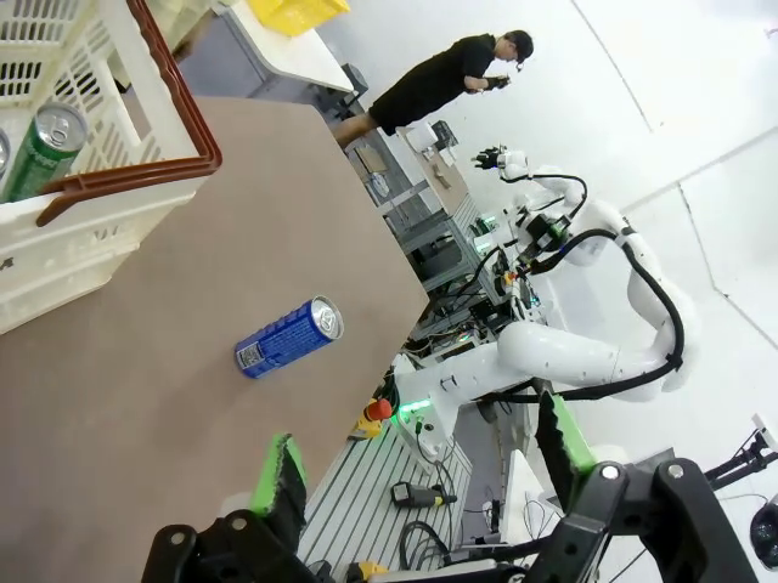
Prompt: For my lab report, what is the width of the blue can located at 291,338 (inches)? Roughly is fine.
Response: 2 in

Prompt: Which lies at the greater depth: the dark green can located at 46,150 or the blue can located at 291,338?
Response: the blue can

